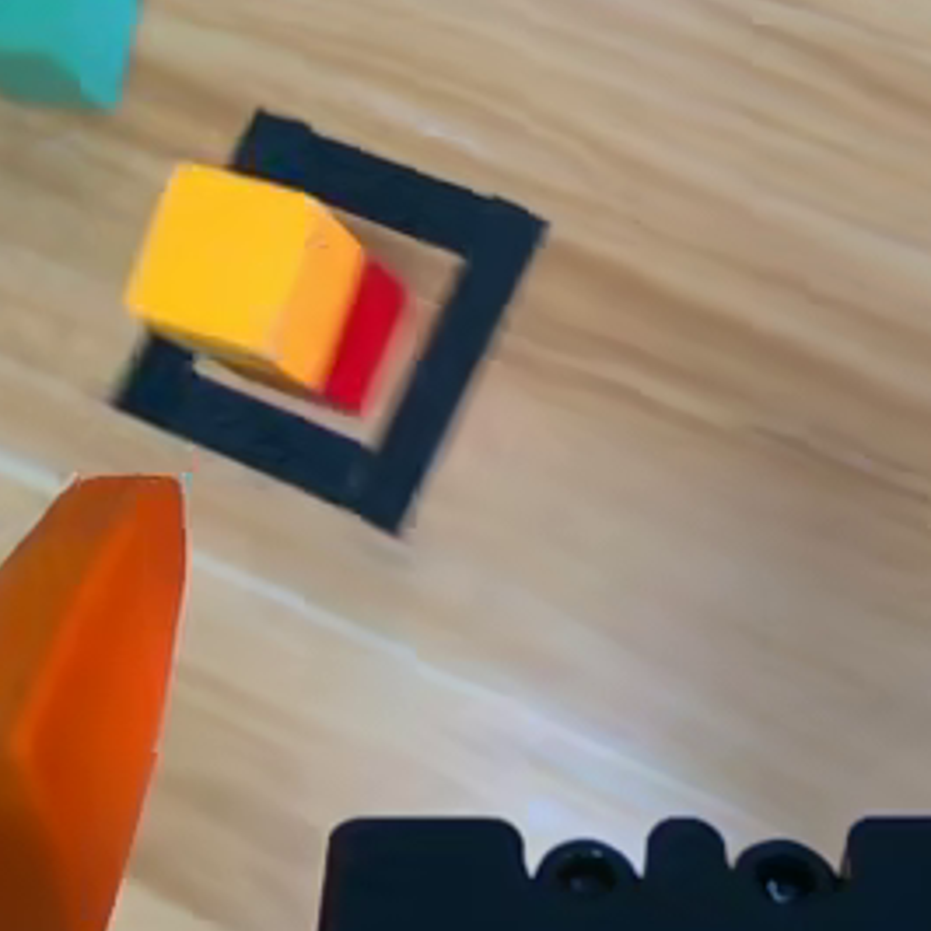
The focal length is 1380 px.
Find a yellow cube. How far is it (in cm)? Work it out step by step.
Pixel: (253, 267)
Opposite edges: (143, 240), (349, 309)
Span in pixels = √((349 - 143)² + (309 - 240)²) = 217 px
Real span ≈ 5.5 cm
Distance from the camera = focal length · real span / span in pixels = 1380 · 5.5 / 217 = 35.0 cm
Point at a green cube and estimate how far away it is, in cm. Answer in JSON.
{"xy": [43, 12], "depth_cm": 40.2}
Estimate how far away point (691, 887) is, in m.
0.080
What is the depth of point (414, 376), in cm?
40.4
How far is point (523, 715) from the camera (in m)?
0.380
